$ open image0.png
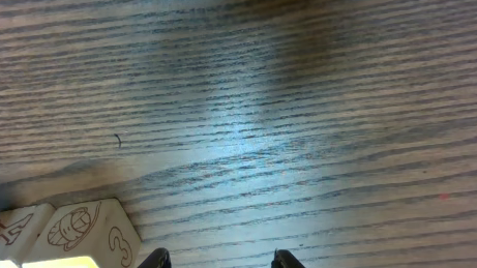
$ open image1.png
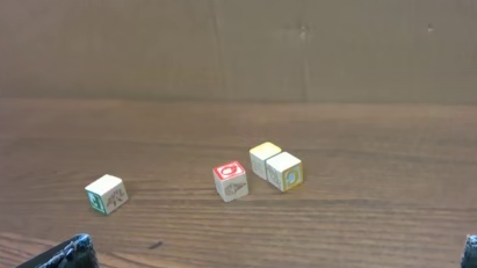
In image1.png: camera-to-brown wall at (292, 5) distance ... 58.3 cm
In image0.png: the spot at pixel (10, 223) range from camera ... 13.6 cm
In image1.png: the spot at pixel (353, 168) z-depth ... 44.9 cm
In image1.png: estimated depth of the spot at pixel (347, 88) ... 61.1 cm
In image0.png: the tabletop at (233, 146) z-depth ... 12.4 cm
